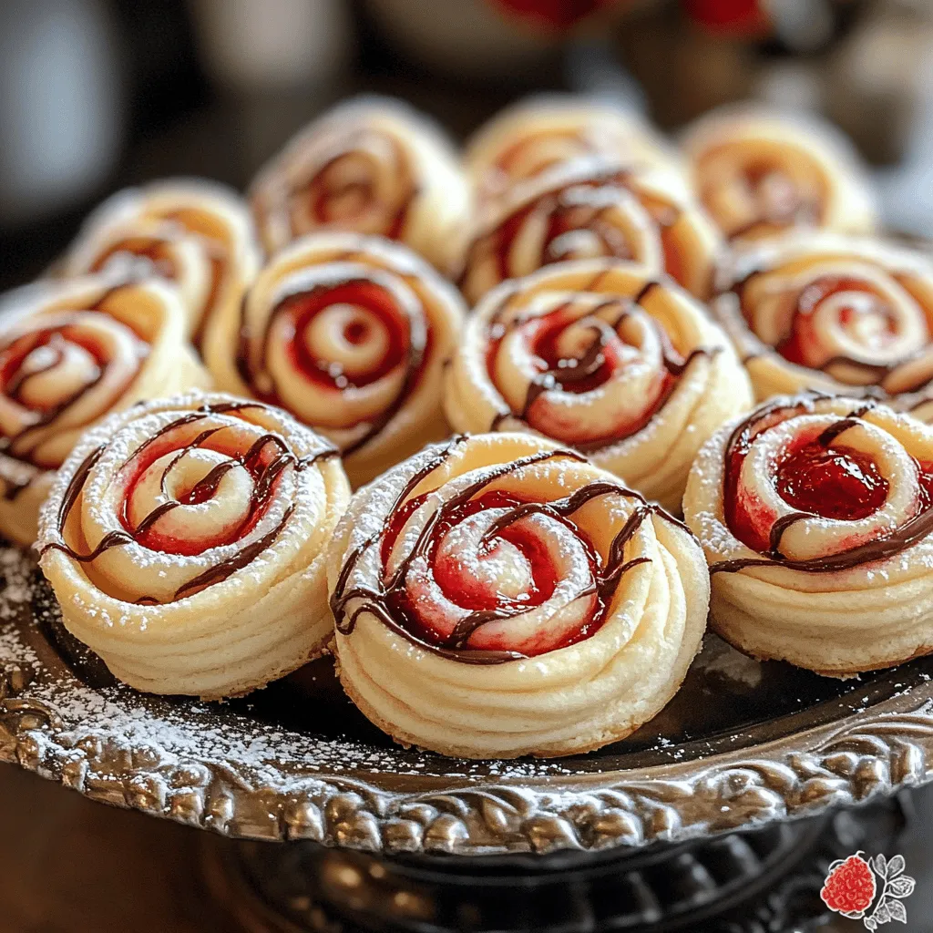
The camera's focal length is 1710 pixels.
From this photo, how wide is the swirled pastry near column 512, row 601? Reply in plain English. roughly 6.4 cm
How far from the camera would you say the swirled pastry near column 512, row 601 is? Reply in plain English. 28.8 cm from the camera.
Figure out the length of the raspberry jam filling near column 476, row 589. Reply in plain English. My estimate is 3.9 cm.
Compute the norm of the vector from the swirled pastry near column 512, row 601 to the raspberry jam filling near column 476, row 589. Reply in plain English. ~0.6 cm
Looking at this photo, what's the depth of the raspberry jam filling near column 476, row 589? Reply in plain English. Somewhere near 28.8 cm.
